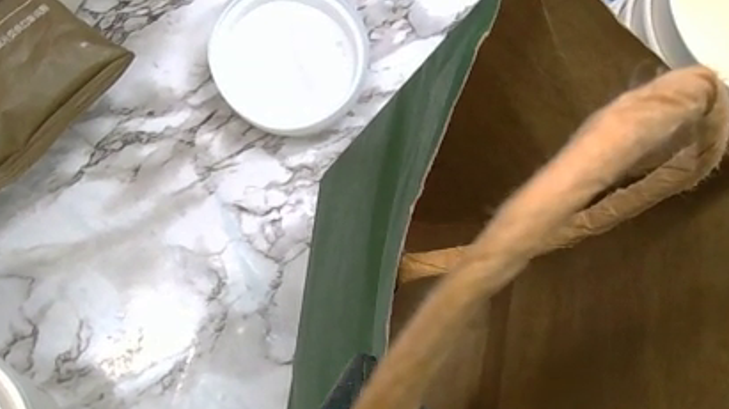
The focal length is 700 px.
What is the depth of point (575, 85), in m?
0.17
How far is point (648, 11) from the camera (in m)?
0.31
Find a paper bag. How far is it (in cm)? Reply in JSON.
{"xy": [637, 369], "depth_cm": 23.6}
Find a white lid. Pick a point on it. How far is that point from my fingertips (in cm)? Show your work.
Where the fingertips would meet: at (381, 372), depth ≈ 14.9 cm
White lid: at (290, 38), depth ≈ 41.4 cm
Forward = object depth − fingertip depth = 41.4 − 14.9 = 26.5 cm
Right of the fingertips ≈ -6.6 cm
Down from the fingertips ≈ -16.6 cm
Straight-line distance = √(forward² + right² + down²) = √(26.5² + (-6.6)² + (-16.6)²) = 32.0 cm
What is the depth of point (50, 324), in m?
0.38
